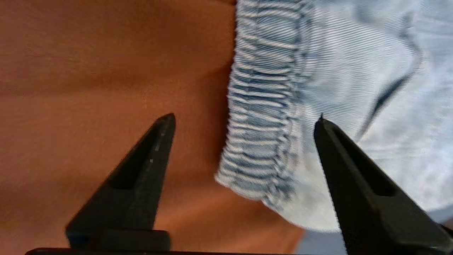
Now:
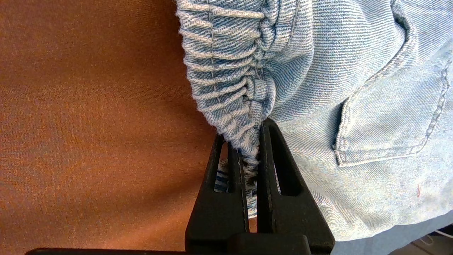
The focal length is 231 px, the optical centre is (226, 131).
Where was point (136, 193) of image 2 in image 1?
[193, 175]
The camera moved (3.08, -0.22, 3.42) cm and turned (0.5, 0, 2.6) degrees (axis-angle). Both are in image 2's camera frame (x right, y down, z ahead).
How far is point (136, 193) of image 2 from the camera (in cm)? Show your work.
Same point in image 1: (193, 175)
Lens distortion: small
With the camera's turn undone = (193, 175) rotated by (-0.5, 0, -2.6) degrees = (195, 179)
Disparity in x = 195 - 136 = 59 px
Pixels from centre = 195 - 226 = -31 px
Depth = (focal length * move right - pixels from centre * move ahead) / disparity = (231 * 3.08 - (-31) * 3.42) / 59 = (711.48 - (-106.02)) / 59 = 817.5 / 59 = 13.9 cm
